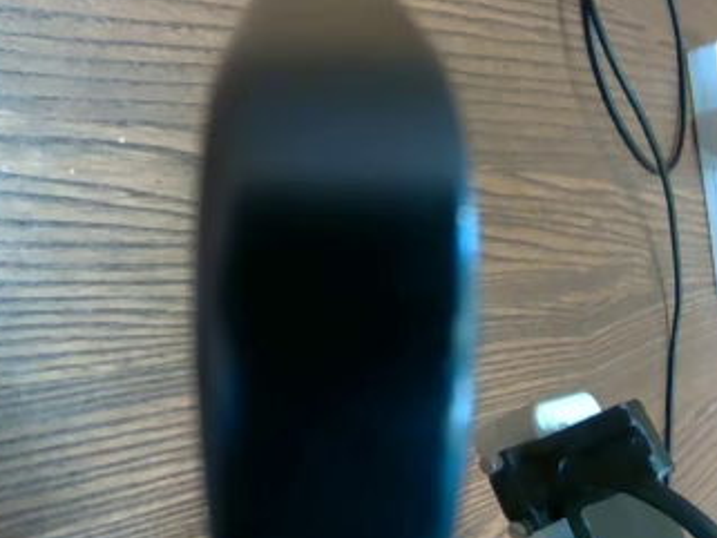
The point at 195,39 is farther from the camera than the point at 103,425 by 0.04 m.
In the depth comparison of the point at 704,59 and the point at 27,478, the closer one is the point at 27,478.
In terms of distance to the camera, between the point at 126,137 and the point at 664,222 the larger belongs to the point at 664,222.
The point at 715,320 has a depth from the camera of 0.59 m.
